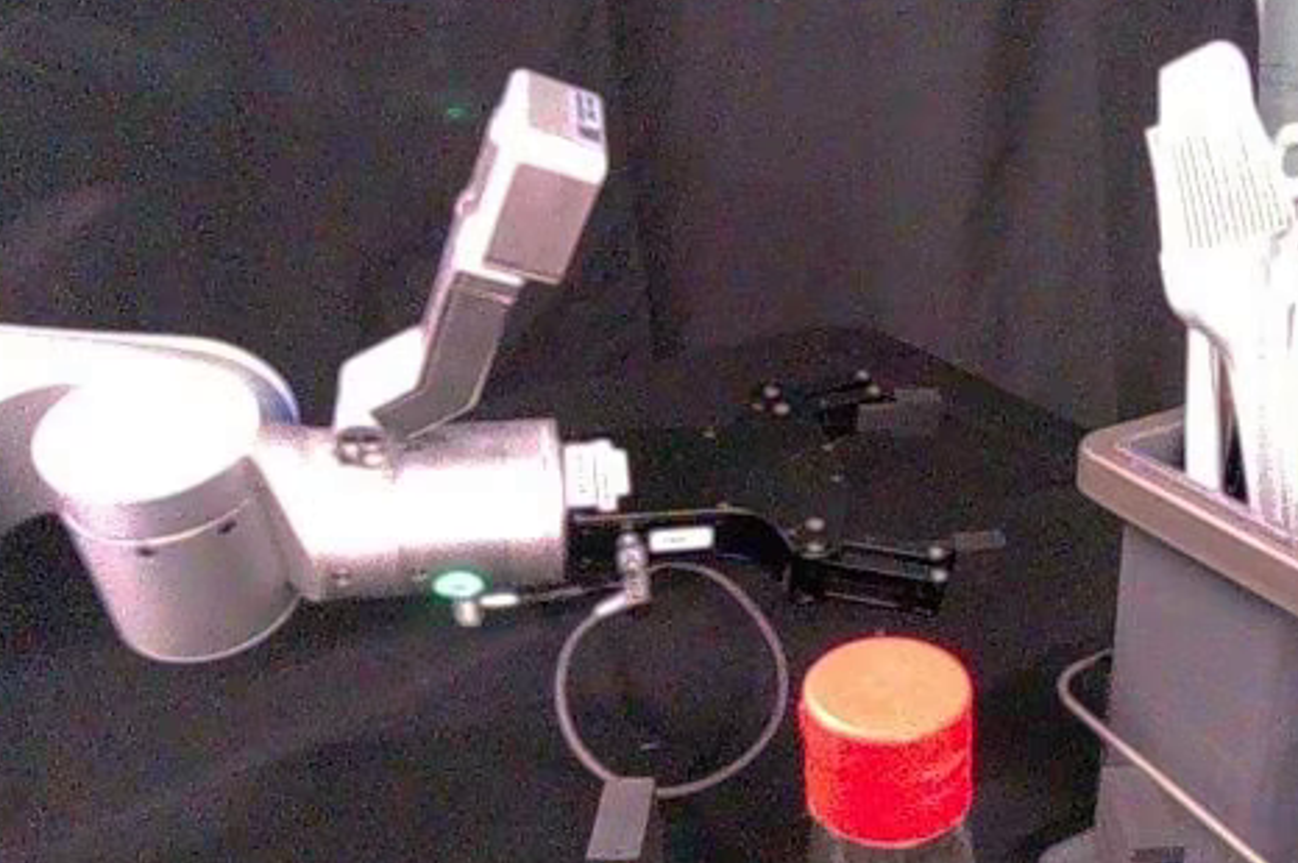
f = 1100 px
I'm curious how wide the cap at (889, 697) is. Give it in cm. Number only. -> 3
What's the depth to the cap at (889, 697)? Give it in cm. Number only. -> 18
